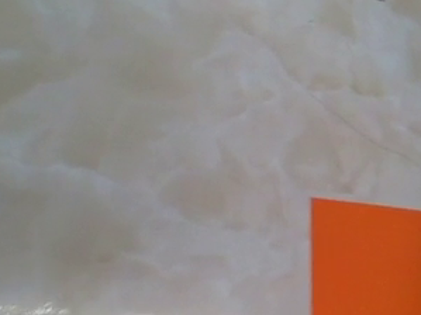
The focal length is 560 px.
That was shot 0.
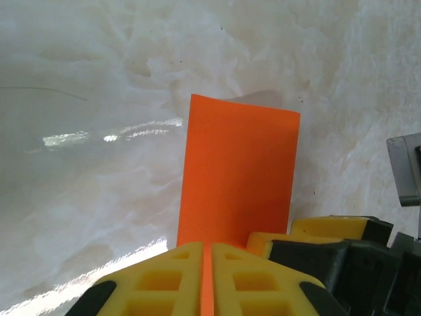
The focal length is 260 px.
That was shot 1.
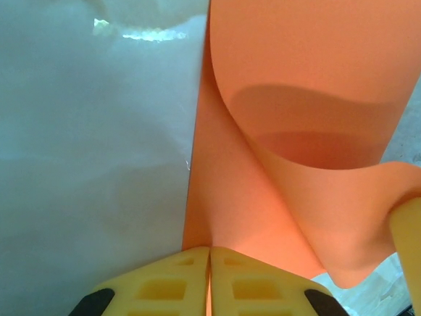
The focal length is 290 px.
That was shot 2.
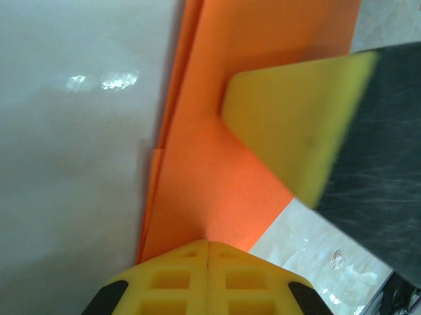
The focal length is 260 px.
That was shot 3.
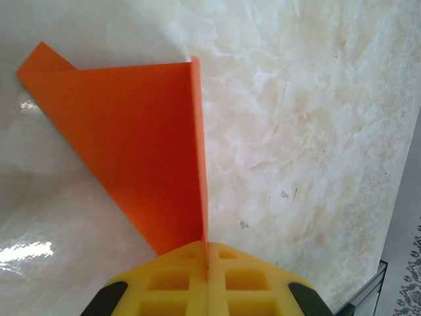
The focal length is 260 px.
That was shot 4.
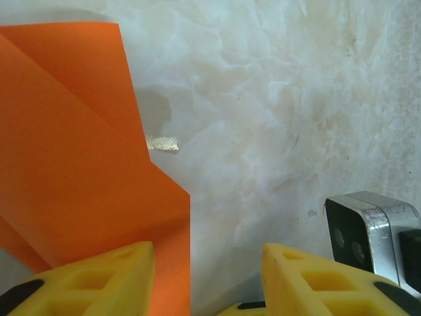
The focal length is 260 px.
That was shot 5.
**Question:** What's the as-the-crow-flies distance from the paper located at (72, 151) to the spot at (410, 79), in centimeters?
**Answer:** ~43.6 centimetres

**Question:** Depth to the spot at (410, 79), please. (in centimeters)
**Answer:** That's 35.1 centimetres.

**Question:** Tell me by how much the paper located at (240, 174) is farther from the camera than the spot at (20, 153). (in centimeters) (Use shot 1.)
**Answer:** Just about 8.1 centimetres.

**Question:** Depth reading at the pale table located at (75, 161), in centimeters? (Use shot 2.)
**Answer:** The camera is 5.7 centimetres from the pale table located at (75, 161).

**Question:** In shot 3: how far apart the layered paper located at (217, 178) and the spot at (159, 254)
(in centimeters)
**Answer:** Somewhere around 3.1 centimetres.

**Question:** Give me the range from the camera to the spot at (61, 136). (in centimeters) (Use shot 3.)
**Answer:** About 5.8 centimetres from the camera.

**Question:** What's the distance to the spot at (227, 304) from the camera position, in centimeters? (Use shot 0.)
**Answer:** The camera is 18.8 centimetres from the spot at (227, 304).

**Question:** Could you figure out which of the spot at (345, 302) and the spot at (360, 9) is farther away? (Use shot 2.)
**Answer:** My answer is the spot at (345, 302).

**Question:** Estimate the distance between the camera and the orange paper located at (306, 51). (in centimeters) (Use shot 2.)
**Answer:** I'd say 7.9 centimetres.

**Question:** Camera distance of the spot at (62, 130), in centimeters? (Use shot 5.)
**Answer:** It's roughly 7.2 centimetres from the lens.

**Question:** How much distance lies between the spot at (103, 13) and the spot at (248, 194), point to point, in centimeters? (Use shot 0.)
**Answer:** roughly 7.9 centimetres

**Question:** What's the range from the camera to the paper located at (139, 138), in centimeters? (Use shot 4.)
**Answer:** It's about 12.0 centimetres away.

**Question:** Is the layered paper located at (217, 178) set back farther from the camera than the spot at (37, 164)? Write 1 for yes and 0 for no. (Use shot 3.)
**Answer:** 1

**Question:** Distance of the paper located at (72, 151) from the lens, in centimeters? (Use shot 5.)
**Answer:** I'd say 7.4 centimetres.

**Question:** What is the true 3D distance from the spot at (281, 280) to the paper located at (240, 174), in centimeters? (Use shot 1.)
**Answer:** They're about 12.4 centimetres apart.

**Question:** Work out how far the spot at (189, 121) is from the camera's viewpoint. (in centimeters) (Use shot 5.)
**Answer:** It's about 11.7 centimetres away.

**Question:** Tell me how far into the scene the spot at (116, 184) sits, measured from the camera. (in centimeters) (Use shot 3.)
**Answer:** The depth is 6.9 centimetres.

